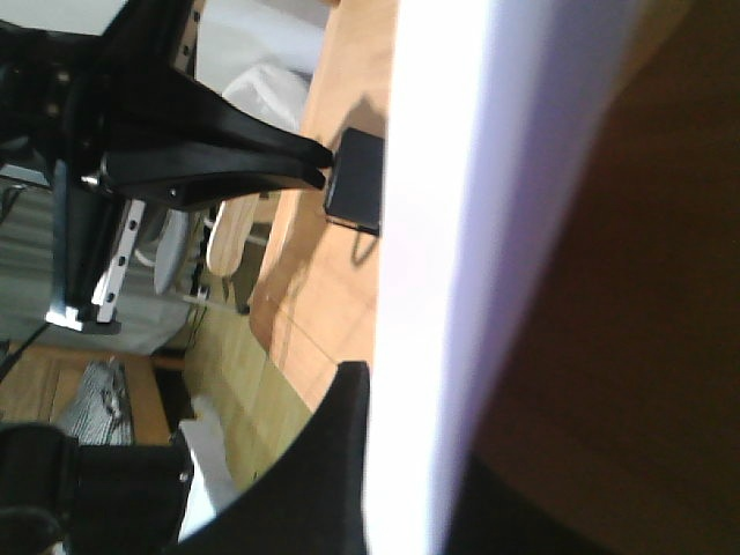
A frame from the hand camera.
how far away is point (x=552, y=168) from the camera in this shot
Reply in plain English. -> In camera coordinates, point (x=552, y=168) has a depth of 0.158 m.
What's the camera's distance to point (x=387, y=98)? Reply in plain English. -> The camera is separated from point (x=387, y=98) by 0.337 m.
From this vantage point, how far off is point (x=191, y=494)? Reply in plain English. -> The camera depth at point (x=191, y=494) is 0.471 m.
ok so point (x=161, y=475) and point (x=428, y=184), which one is further away from the camera in this shot
Reply in plain English. -> Depth comparison of point (x=161, y=475) and point (x=428, y=184): the farther is point (x=161, y=475).
If I drew a straight line from point (x=452, y=47) to point (x=387, y=98), how long would it be? Reply in plain English. -> Taking depth into account, point (x=452, y=47) and point (x=387, y=98) are 0.267 m apart.
how far away is point (x=161, y=475) from point (x=191, y=494)
Reply in plain English. -> A string stretched from point (x=191, y=494) to point (x=161, y=475) would measure 0.032 m.
